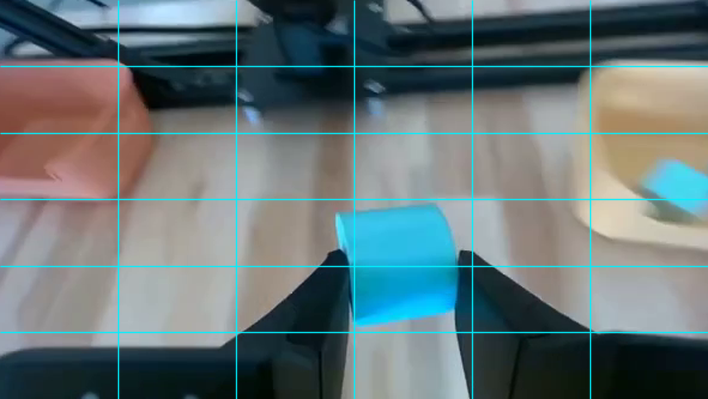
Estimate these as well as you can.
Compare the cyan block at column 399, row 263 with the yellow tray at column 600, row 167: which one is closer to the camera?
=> the cyan block
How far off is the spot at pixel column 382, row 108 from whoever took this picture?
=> approx. 12.7 inches
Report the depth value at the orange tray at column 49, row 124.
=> approx. 13.7 inches
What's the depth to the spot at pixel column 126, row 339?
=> approx. 9.5 inches
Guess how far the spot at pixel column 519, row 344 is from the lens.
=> approx. 2.5 inches
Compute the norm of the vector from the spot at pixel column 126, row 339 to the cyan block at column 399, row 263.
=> approx. 8.6 inches
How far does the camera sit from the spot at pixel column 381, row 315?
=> approx. 4.1 inches
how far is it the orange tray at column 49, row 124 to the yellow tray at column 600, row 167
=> approx. 17.1 inches
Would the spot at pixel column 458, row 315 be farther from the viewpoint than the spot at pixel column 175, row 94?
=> no
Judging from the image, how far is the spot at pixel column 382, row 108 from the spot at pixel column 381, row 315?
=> approx. 9.6 inches
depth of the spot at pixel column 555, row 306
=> approx. 8.7 inches
